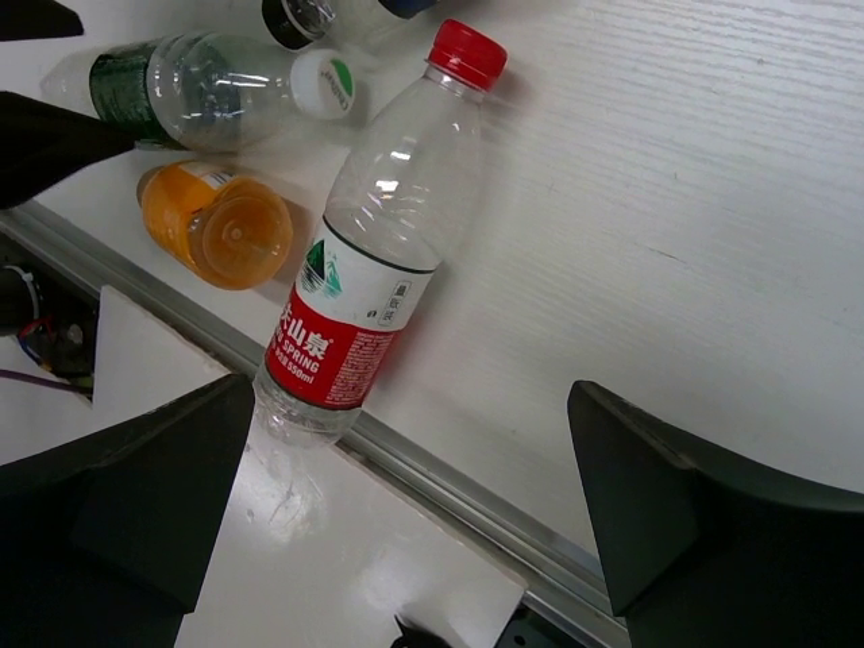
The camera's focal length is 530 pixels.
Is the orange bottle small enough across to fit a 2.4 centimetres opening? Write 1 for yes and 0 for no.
0
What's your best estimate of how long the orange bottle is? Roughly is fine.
9 centimetres
